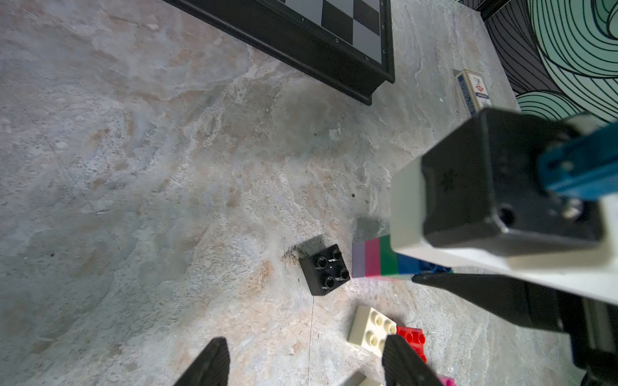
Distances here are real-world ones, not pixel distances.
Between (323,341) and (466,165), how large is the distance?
0.178 metres

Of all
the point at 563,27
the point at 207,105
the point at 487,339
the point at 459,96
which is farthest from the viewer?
the point at 563,27

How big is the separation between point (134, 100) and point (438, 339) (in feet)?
1.169

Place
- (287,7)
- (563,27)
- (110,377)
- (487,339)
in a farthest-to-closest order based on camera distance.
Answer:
1. (563,27)
2. (487,339)
3. (287,7)
4. (110,377)

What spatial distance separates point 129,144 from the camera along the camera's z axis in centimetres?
18.1

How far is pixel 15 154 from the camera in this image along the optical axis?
150 millimetres

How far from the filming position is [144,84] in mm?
200

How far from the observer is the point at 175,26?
231mm

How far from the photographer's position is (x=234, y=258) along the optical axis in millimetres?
190

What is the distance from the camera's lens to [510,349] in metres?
0.312

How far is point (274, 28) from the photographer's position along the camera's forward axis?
0.254m

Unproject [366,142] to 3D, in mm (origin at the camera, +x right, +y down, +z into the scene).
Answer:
(69, -56, 301)

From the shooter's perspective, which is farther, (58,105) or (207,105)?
(207,105)

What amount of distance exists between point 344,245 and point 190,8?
0.256 m

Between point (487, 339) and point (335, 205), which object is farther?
point (487, 339)

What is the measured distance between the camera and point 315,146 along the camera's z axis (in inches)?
10.35

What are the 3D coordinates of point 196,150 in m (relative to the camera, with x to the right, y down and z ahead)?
(-0.093, -0.032, 0.203)

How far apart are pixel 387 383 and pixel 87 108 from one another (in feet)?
0.792

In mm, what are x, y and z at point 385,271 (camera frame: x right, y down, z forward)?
(63, 62, 201)

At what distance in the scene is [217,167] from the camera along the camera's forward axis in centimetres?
20.7

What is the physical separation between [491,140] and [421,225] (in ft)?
0.117

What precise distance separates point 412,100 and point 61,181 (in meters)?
0.401

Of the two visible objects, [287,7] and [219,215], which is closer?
[219,215]
